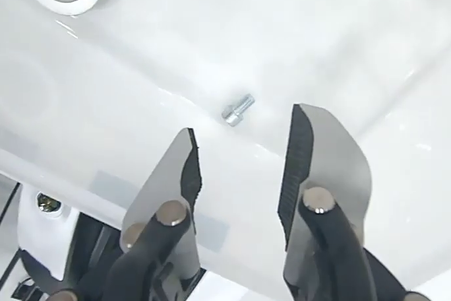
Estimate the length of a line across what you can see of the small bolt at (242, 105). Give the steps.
Real size ~ 2.6 cm
Endpoints: (226, 122), (252, 96)
Size in the image = sqrt((252 - 226)**2 + (122 - 96)**2) = 37 px
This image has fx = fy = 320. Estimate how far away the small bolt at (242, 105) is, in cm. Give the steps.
Depth = focal length * real size / size in the image = 320 * 2.6 / 37 = 22.5 cm
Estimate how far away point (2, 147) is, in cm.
24.2
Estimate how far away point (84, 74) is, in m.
0.205
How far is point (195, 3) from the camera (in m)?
0.176
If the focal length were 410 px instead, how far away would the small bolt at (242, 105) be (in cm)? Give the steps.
Depth = focal length * real size / size in the image = 410 * 2.6 / 37 = 28.8 cm
